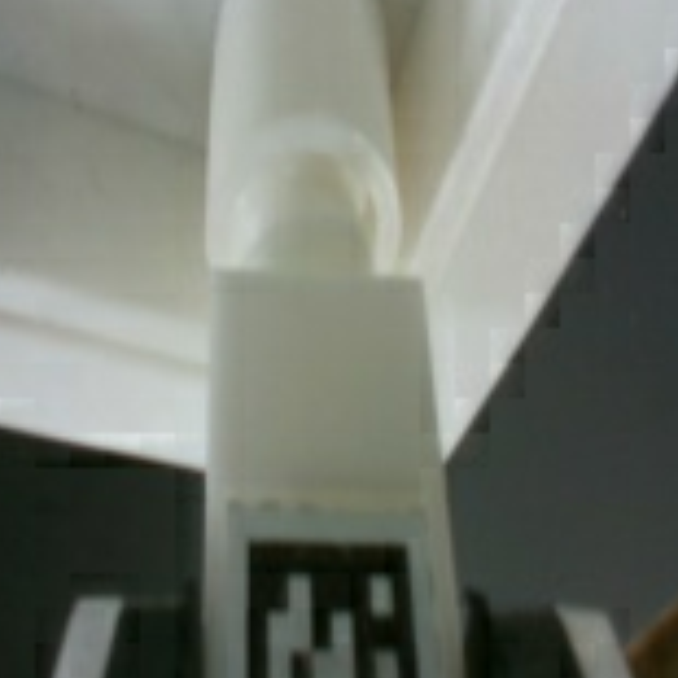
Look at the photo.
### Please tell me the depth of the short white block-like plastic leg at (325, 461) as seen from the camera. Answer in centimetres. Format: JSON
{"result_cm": 7.9}

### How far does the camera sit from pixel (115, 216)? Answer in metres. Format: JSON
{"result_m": 0.130}

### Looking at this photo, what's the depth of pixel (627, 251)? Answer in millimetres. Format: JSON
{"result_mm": 179}

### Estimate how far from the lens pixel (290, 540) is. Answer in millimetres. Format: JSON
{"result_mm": 76}

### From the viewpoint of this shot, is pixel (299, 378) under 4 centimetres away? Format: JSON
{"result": false}

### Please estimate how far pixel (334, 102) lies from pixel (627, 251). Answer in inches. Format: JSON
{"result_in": 4.0}

